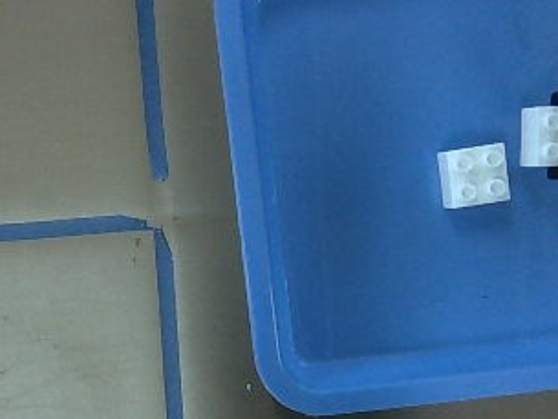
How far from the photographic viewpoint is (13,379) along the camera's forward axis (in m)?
0.486

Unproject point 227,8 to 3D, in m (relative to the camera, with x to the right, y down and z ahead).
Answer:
(-0.028, -0.107, 0.464)

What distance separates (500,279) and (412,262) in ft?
0.171

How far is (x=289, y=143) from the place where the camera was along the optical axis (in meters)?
0.498

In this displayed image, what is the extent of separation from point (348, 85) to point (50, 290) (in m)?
0.210

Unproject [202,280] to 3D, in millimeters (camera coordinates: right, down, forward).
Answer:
(-45, 42, 495)

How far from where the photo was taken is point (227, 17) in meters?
0.464

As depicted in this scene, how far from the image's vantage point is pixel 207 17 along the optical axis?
0.494 m

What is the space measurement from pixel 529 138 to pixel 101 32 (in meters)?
0.247

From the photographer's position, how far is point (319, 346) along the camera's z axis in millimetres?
502

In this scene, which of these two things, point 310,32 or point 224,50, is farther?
point 310,32

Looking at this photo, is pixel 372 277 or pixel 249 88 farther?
pixel 372 277

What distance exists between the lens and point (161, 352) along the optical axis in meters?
0.494

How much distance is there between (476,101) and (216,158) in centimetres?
15.2

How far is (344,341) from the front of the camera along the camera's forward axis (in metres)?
0.503

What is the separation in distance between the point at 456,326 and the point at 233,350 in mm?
132

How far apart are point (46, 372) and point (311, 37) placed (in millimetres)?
248

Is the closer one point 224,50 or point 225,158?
point 224,50

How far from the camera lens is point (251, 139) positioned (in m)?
0.466

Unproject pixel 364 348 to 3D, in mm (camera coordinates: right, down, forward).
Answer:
(51, 82, 504)

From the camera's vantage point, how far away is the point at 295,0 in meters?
0.497
